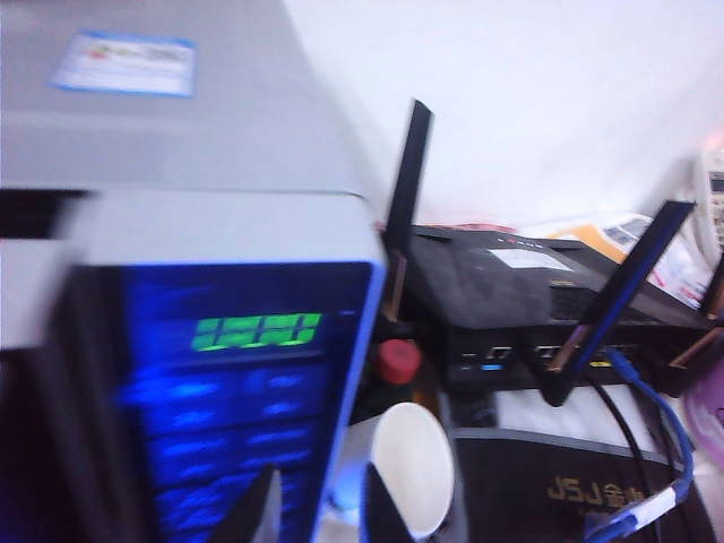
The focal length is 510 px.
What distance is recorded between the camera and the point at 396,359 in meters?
0.349

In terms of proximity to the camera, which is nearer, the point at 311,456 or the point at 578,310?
the point at 311,456

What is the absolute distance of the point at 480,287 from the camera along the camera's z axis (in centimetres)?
42.1

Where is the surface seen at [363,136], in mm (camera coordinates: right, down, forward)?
(-5, -145, 558)

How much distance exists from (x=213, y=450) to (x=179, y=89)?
0.135 meters

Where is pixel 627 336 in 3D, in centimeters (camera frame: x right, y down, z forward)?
(21.6, 5.6, 43.1)

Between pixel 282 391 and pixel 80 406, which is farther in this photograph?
pixel 282 391

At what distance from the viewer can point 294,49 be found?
255 mm

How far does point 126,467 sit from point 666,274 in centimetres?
59.6

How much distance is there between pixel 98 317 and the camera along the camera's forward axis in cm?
13.4

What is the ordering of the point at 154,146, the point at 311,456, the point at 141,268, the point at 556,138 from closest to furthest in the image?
the point at 141,268 < the point at 154,146 < the point at 311,456 < the point at 556,138

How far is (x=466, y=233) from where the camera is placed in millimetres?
527

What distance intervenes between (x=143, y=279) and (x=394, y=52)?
44.0cm

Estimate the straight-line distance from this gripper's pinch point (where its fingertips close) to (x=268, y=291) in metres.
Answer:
0.059

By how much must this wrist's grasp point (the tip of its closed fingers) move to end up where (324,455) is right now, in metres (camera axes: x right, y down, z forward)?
(-0.009, 0.036, 0.107)

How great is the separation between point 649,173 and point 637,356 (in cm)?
31.1

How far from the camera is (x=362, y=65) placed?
508 millimetres

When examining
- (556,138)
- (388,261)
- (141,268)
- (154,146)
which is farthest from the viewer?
(556,138)

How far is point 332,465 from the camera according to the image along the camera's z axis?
8.28 inches

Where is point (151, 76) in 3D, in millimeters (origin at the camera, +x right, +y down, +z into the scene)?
(-85, -75, 202)

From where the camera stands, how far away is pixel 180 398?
0.531ft

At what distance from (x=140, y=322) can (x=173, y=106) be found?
0.287 ft

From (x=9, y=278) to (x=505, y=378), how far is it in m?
0.348

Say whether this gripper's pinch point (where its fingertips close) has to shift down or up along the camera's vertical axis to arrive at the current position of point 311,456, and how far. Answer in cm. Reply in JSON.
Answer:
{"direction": "down", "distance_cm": 3.6}

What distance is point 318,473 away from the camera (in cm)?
21.0

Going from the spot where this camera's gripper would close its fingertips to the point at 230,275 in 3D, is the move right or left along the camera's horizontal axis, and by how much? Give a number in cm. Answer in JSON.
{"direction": "left", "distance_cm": 2.7}

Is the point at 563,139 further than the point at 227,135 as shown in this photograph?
Yes
